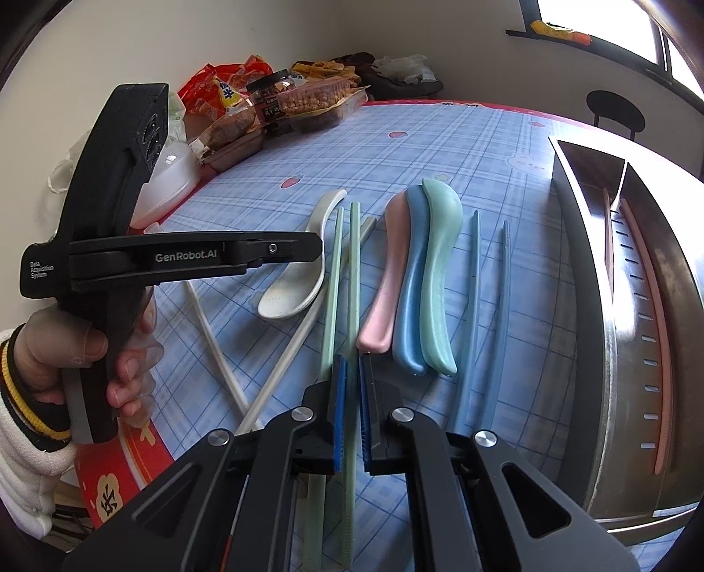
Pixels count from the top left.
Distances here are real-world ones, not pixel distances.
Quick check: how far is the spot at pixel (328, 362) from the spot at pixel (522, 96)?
123.3 centimetres

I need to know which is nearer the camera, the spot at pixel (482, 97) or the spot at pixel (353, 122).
The spot at pixel (353, 122)

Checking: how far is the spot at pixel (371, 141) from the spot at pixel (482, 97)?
95.3 centimetres

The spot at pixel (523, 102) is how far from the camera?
72.3 centimetres

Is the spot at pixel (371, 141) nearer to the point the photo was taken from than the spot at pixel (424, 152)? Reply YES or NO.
NO

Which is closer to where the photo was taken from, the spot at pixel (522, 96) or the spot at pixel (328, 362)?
The spot at pixel (328, 362)

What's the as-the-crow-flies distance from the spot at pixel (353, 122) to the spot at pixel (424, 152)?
22.3 centimetres

